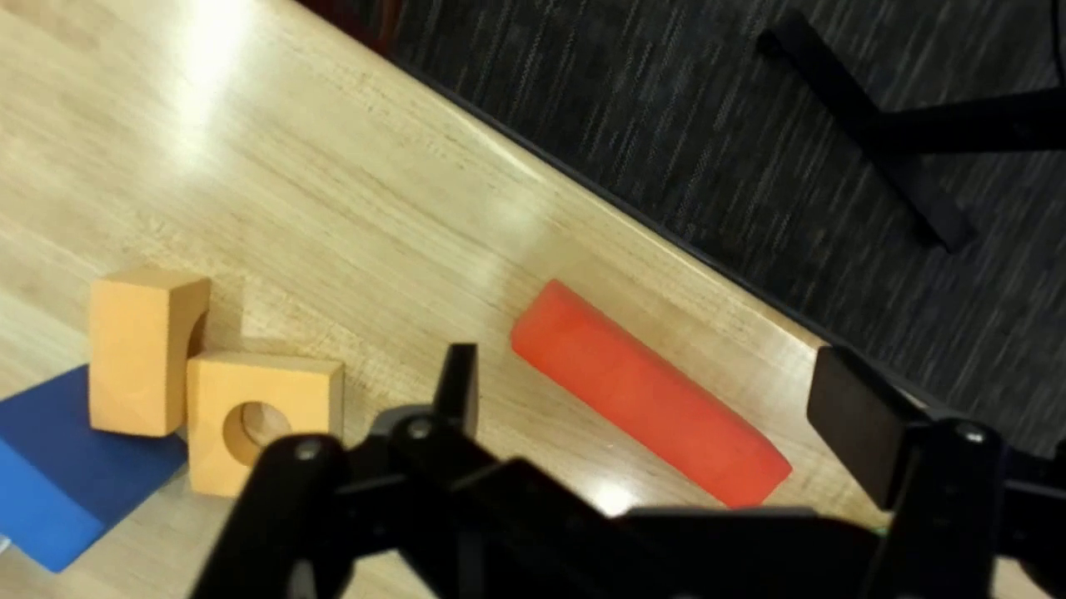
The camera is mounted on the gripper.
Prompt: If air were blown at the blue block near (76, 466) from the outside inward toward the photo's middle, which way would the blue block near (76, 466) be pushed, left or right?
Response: right

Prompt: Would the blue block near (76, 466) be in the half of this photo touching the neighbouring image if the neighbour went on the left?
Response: yes

